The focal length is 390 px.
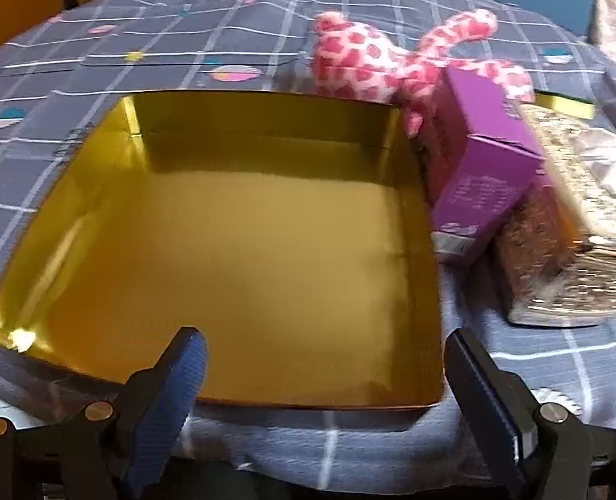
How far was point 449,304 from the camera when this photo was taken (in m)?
0.271

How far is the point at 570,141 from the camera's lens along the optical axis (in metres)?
0.243

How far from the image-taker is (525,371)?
236 millimetres

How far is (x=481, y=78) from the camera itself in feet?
0.867

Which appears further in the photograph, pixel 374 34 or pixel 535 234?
pixel 374 34

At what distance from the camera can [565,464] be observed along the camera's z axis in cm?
5.4

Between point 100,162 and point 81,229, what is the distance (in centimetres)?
6.8

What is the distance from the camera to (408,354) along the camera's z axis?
247mm

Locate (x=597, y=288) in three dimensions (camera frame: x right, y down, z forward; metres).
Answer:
(0.195, 0.029, 0.212)

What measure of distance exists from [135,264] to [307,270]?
0.130 metres

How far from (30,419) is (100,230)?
16.6 centimetres

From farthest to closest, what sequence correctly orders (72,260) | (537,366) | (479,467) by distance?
(72,260) > (537,366) > (479,467)

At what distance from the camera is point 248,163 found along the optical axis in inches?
13.79

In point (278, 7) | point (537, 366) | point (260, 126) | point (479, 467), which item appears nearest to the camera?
point (479, 467)

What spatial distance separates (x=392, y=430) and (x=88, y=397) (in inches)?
7.73

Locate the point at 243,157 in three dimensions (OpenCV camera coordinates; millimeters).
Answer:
(-61, -86, 355)

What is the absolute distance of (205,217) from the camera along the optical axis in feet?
1.009

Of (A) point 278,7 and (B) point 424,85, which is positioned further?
(A) point 278,7

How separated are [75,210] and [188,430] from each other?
7.84 inches

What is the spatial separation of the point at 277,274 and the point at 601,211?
227 millimetres

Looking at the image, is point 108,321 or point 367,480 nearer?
point 367,480

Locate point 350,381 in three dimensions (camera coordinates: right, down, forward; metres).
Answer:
(0.026, 0.082, 0.235)

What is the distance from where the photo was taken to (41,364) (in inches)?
8.71
